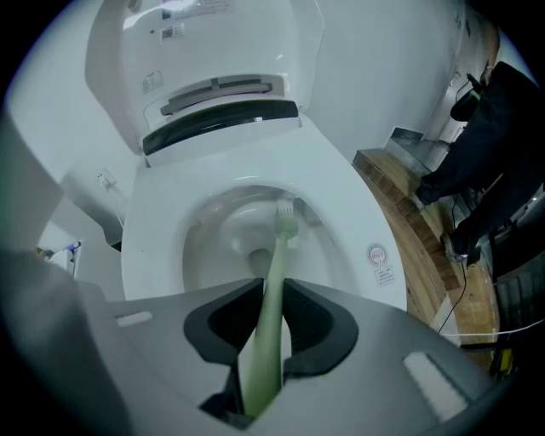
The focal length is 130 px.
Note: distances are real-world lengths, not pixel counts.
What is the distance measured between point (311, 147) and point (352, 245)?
0.560 feet

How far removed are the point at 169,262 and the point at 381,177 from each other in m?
0.97

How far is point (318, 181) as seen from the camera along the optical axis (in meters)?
0.18

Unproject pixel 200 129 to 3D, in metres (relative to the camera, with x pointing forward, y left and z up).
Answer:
(0.166, 0.119, 0.140)

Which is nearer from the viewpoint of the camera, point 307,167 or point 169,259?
point 169,259

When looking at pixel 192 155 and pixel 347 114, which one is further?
pixel 347 114

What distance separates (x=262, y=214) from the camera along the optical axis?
0.35 m

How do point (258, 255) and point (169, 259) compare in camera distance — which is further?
point (258, 255)

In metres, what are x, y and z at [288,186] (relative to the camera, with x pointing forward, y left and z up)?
(0.199, -0.022, 0.047)

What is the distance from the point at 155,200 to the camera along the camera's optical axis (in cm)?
15.1

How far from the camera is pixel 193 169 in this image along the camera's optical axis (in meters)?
0.18

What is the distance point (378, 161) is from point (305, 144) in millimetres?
806

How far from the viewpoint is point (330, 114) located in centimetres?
43.8

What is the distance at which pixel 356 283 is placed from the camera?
0.12 metres

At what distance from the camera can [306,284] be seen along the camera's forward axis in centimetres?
9.0

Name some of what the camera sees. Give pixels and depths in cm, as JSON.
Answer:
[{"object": "bowl", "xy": [230, 238], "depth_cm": 34.2}, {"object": "toilet brush", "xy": [268, 315], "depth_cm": 8.7}]

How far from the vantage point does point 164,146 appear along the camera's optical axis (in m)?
0.16

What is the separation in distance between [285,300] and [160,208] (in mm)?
200
